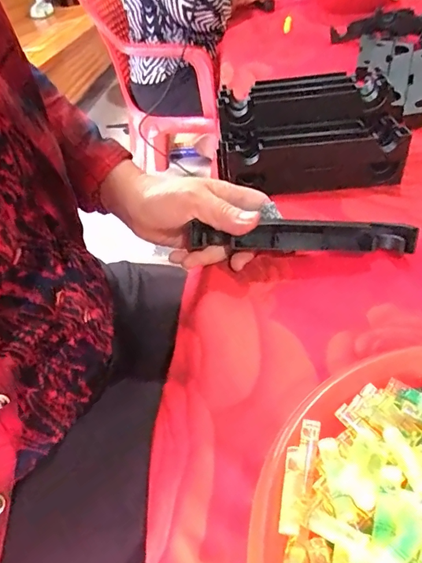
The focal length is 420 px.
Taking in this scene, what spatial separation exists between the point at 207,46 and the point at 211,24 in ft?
0.209

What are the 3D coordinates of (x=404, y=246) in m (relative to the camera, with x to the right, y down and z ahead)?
(0.171, -0.030, 0.368)

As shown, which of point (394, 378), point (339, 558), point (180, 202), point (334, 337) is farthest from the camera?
point (180, 202)

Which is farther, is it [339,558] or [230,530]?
[230,530]

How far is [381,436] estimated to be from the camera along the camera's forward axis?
0.234 m

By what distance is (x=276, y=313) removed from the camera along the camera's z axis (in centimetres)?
34.1

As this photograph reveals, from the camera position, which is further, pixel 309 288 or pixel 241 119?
pixel 241 119

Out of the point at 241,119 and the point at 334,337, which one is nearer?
the point at 334,337

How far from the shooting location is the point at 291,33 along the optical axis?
97.5 cm

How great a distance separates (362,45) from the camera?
2.624 feet

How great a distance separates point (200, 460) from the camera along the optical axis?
25.2cm

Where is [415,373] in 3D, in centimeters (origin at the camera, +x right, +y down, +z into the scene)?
(13.4, 6.0, 27.0)

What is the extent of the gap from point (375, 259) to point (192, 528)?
27.1 cm

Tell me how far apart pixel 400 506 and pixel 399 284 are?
7.94 inches

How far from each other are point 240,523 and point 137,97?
117.4cm

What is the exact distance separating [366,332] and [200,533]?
182 millimetres

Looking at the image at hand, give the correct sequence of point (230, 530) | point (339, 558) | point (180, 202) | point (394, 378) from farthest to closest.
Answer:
point (180, 202)
point (394, 378)
point (230, 530)
point (339, 558)

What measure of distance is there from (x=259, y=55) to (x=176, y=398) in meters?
0.906

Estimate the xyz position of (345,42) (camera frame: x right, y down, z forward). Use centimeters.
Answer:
(26.8, -47.1, 84.1)

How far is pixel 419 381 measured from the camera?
26.7cm

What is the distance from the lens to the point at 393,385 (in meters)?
0.261

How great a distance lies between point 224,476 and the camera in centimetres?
24.1

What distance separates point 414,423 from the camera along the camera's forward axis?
0.244 meters
